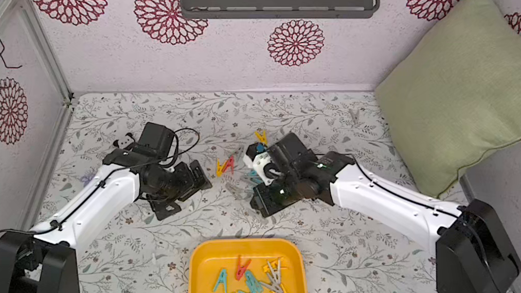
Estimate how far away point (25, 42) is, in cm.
106.0
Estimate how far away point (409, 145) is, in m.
0.944
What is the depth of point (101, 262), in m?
0.894
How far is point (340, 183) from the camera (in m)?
0.593
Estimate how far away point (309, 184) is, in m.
0.629
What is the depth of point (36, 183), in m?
1.085
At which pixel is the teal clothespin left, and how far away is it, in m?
(222, 277), 0.854 m
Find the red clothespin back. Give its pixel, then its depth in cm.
(243, 267), 87.3 cm
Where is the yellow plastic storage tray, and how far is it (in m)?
(229, 279), 0.861 m
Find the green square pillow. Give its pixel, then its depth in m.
(472, 85), 0.873 m
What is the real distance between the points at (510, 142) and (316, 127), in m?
0.480
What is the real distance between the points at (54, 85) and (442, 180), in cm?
114.8
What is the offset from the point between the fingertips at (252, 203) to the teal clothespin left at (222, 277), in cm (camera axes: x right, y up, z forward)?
-6.7, -16.4, -0.9
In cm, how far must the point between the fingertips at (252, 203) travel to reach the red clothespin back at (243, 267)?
15.0
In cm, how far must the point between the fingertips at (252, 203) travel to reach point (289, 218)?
15.5
